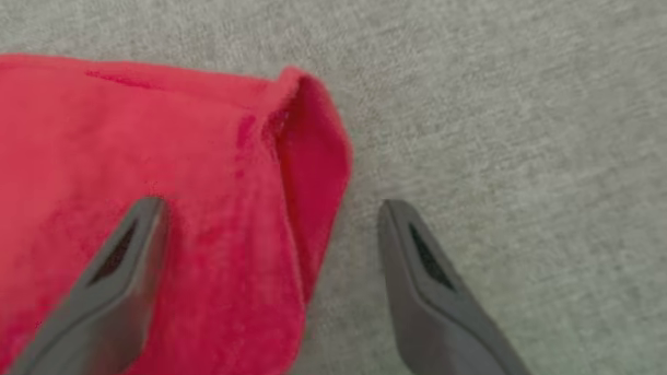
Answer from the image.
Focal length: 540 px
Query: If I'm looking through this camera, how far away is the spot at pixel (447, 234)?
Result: 10.4 cm.
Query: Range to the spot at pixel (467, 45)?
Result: 11.8 cm.
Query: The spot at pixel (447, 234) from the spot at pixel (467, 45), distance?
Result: 4.2 cm.
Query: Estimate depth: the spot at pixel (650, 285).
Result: 9.9 cm.
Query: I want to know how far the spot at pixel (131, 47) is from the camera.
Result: 12.6 cm.
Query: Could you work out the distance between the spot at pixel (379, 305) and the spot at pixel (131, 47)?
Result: 8.4 cm.
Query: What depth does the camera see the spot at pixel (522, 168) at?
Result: 10.8 cm.
